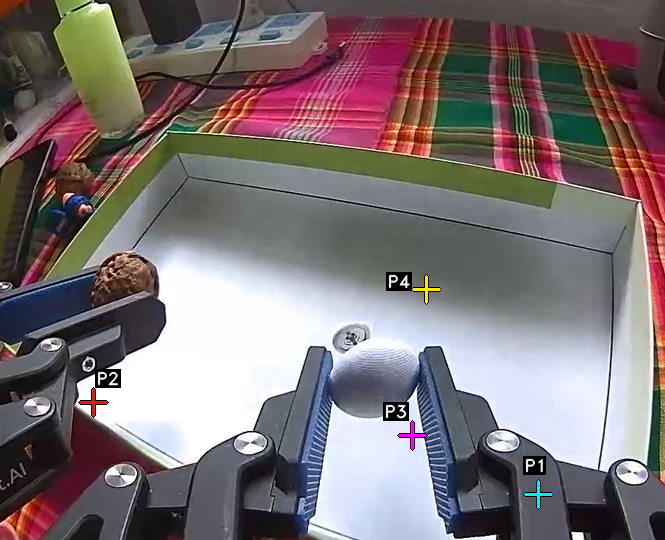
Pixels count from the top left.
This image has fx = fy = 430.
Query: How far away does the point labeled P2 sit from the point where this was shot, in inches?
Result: ~6.6in
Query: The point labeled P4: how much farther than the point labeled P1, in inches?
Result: ~4.5in
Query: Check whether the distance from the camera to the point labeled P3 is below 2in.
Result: No
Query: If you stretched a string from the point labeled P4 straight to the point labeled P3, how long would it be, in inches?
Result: ~2.4in
